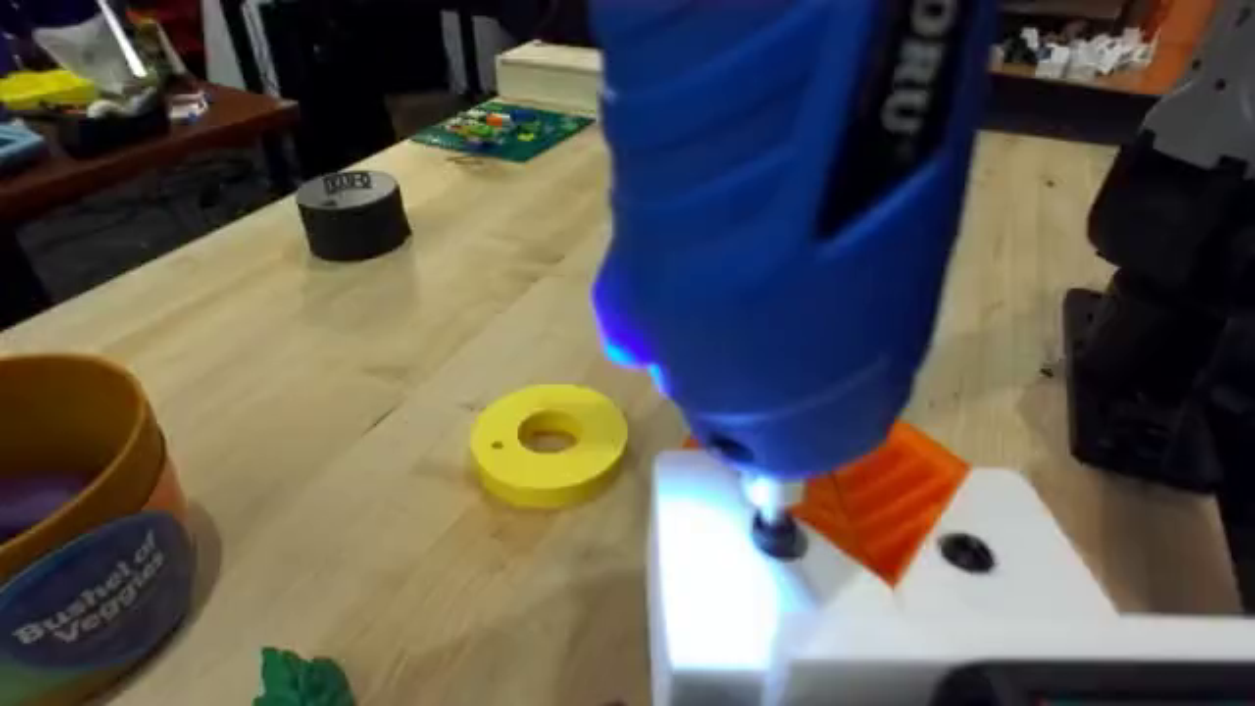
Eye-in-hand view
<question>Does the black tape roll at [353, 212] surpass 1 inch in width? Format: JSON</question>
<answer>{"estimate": true}</answer>
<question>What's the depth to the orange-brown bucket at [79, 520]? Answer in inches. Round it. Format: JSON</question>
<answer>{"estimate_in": 10}</answer>
